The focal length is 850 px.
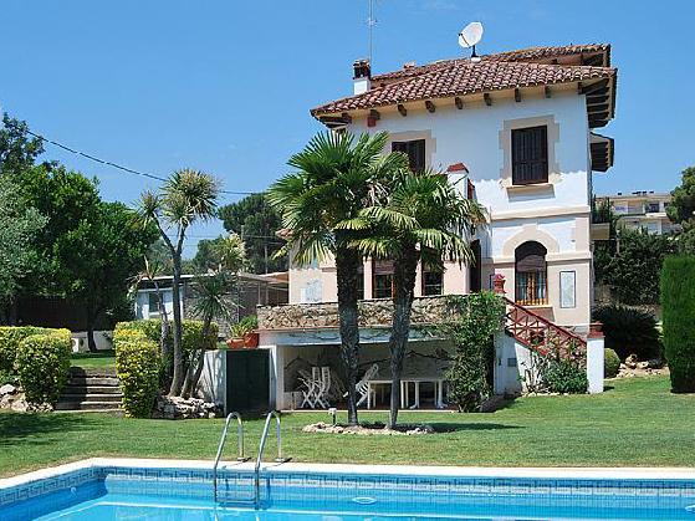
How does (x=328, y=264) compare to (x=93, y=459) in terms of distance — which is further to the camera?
(x=328, y=264)

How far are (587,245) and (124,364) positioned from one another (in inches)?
556

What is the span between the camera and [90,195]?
36937mm

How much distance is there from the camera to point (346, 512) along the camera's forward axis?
11609 mm

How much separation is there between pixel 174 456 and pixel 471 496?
15.7 feet

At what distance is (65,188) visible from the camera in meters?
35.9

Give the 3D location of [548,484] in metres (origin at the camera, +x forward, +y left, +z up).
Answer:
(11.24, -2.65, -2.94)

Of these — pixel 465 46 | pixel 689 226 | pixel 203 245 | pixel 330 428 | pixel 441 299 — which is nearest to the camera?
pixel 330 428

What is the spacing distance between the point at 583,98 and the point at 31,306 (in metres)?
26.5

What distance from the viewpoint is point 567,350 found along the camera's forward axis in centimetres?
2328

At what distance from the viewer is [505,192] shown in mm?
27234

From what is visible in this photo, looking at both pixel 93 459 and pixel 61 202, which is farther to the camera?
pixel 61 202

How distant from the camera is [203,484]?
12.3m

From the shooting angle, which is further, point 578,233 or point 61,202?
point 61,202

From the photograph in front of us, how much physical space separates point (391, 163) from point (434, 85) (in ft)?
41.8

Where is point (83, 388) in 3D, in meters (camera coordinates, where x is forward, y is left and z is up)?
(22.03, 6.80, -3.30)

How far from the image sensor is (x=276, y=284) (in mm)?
49594

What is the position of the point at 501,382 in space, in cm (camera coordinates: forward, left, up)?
(2339, -422, -334)

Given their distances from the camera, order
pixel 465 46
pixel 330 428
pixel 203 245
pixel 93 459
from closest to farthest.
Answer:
pixel 93 459 < pixel 330 428 < pixel 465 46 < pixel 203 245

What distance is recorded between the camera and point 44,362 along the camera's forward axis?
2083 cm

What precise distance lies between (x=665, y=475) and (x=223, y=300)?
12946mm

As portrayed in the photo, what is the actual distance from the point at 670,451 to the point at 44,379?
1473 cm

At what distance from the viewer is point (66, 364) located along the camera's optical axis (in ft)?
70.1
